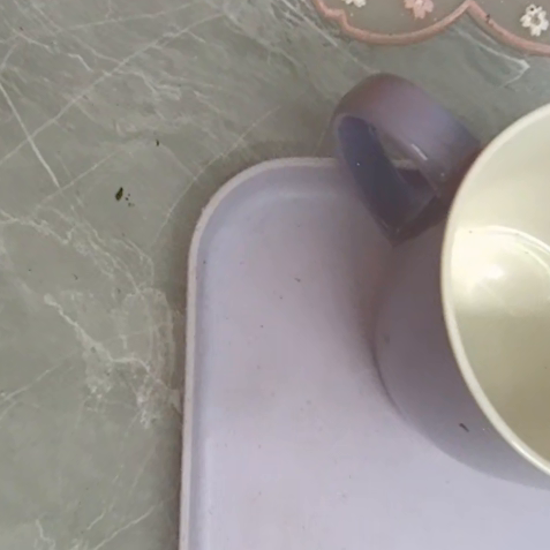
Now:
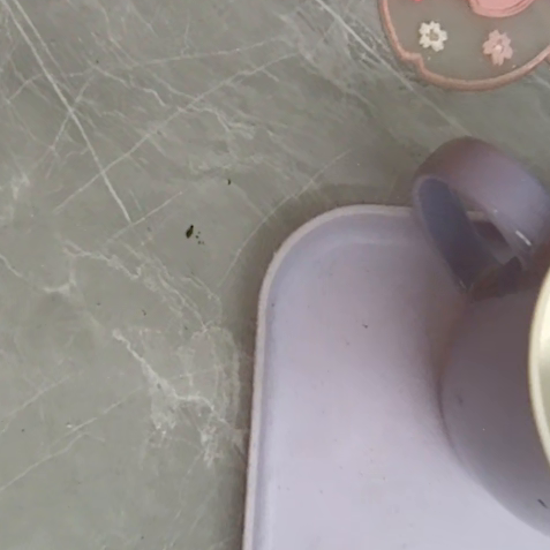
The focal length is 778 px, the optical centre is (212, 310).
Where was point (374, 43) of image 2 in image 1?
[297, 1]
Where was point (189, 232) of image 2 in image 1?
[119, 194]
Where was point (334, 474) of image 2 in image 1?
[272, 428]
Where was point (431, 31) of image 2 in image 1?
out of view
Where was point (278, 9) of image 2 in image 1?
out of view
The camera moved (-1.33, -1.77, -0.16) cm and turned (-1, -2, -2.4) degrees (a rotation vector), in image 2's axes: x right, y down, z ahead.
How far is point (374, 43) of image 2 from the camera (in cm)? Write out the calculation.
Same point in image 1: (297, 1)
Lens distortion: small, but non-square pixels can throw off triangulation
Depth by eye ≈ 27.5 cm
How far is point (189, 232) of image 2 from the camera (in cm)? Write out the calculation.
Same point in image 1: (119, 194)
Lens distortion: small, but non-square pixels can throw off triangulation
Depth by eye ≈ 26.7 cm
